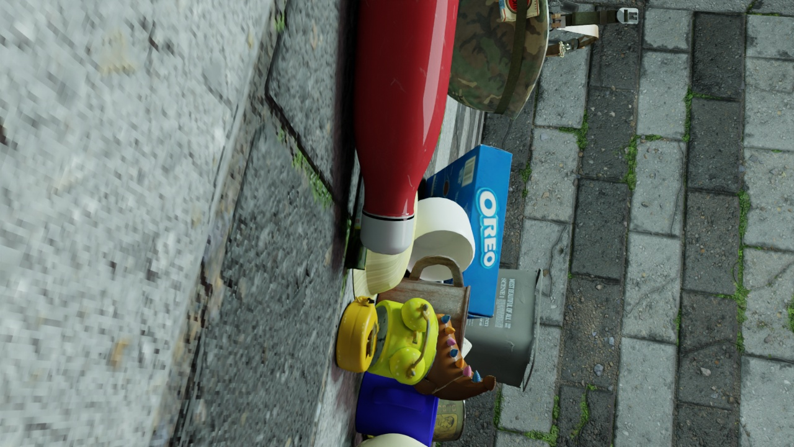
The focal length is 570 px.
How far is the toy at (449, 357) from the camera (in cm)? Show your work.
Edges: (448, 315), (424, 394)
Physical size ~ 8.7 cm
Size in pixels = sqrt((448 - 424)**2 + (394 - 315)**2) = 83 px
Depth = focal length * physical size / size in pixels = 570 * 8.7 / 83 = 59.7 cm
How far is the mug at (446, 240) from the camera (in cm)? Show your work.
Edges: (439, 197), (439, 281)
Physical size ~ 10.7 cm
Size in pixels = 281 - 197 = 84 px
Depth = focal length * physical size / size in pixels = 570 * 10.7 / 84 = 72.6 cm
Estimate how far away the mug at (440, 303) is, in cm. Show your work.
Edges: (377, 297), (463, 348)
Physical size ~ 12.1 cm
Size in pixels = sqrt((463 - 377)**2 + (348 - 297)**2) = 100 px
Depth = focal length * physical size / size in pixels = 570 * 12.1 / 100 = 69.0 cm
